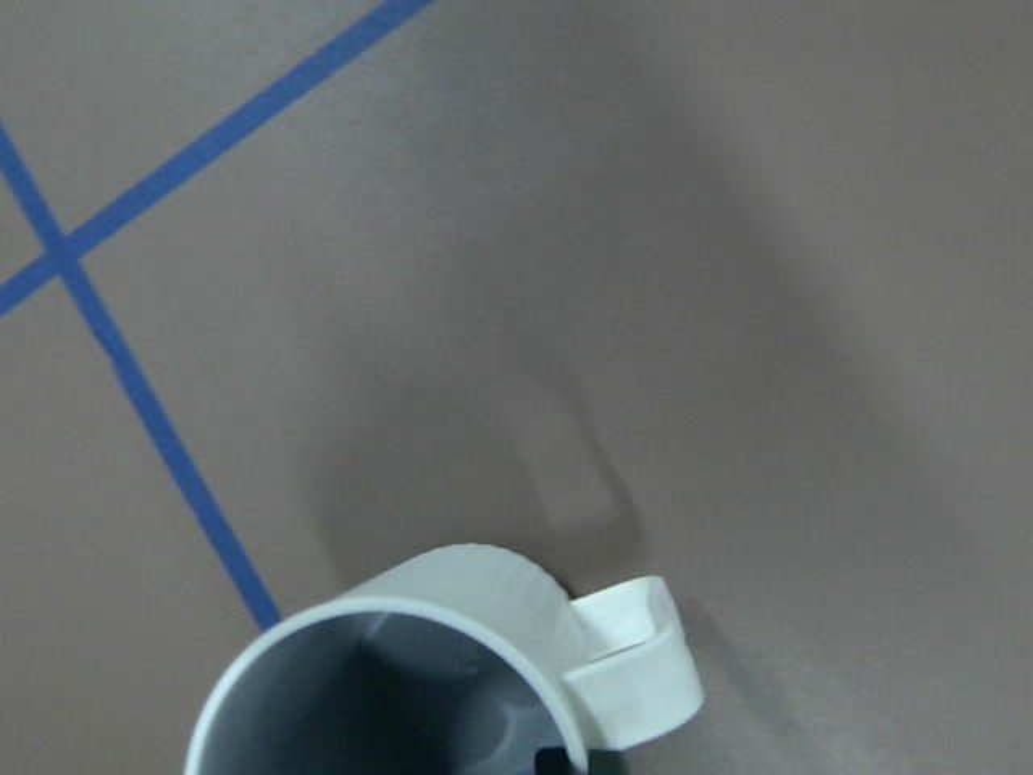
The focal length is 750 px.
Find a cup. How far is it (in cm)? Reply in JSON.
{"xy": [454, 666], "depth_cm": 24.6}
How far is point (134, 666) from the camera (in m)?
0.289
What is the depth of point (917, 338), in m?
0.240
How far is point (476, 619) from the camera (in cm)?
17.4
